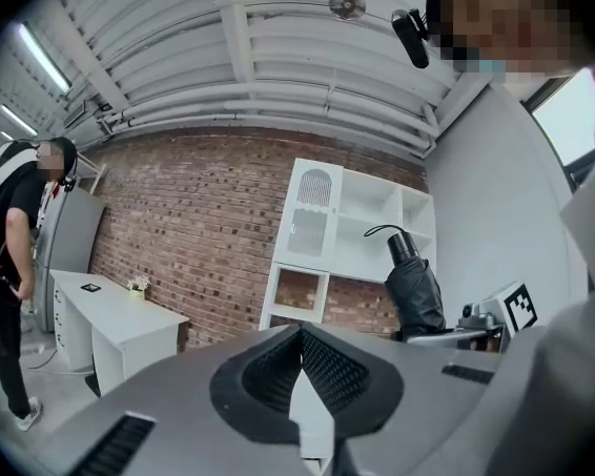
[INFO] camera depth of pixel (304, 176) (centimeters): 87.9
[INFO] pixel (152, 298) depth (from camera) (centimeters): 96.3
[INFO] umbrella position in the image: (415, 288)
